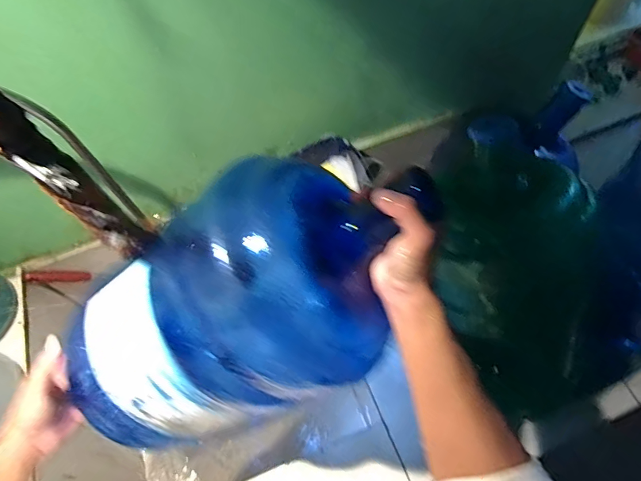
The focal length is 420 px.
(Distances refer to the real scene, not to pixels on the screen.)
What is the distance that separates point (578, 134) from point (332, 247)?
3.126 ft

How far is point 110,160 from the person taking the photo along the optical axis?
2.309 feet

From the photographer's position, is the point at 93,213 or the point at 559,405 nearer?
the point at 93,213

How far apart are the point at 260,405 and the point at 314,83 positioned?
0.54 metres

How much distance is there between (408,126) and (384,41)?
0.18 m

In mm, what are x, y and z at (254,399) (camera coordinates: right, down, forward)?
(-66, 158, 424)

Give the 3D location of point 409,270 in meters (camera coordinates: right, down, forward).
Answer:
(0.078, 0.026, 0.368)

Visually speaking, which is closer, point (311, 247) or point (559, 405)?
point (311, 247)

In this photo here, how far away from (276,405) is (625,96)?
1.19 metres

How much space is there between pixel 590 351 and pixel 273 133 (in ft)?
2.13

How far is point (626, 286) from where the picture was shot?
61.8 cm

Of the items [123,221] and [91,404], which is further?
[91,404]

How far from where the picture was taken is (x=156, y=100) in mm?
661

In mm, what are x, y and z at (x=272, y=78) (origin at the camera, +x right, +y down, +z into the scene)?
(-80, -270, 703)

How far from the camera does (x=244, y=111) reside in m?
0.73

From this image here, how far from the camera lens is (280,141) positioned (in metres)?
0.80

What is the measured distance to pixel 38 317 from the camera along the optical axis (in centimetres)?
80.5

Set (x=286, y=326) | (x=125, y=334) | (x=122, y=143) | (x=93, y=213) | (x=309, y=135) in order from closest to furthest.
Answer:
1. (x=93, y=213)
2. (x=286, y=326)
3. (x=125, y=334)
4. (x=122, y=143)
5. (x=309, y=135)

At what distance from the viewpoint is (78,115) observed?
631 mm

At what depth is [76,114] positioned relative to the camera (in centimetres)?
62.7

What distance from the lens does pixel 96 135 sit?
0.67 metres

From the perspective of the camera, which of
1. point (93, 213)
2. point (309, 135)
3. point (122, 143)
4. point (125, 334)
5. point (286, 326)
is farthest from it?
point (309, 135)

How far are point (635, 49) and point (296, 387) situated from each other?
129.8cm
